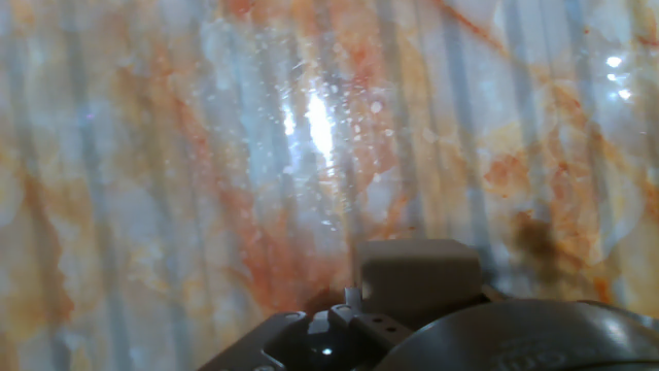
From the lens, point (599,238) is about 33.9cm away.
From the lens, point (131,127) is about 33.9cm away.
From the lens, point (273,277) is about 34.0cm away.
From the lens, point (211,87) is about 33.9cm away.
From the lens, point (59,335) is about 34.0cm away.
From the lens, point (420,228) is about 34.0cm away.
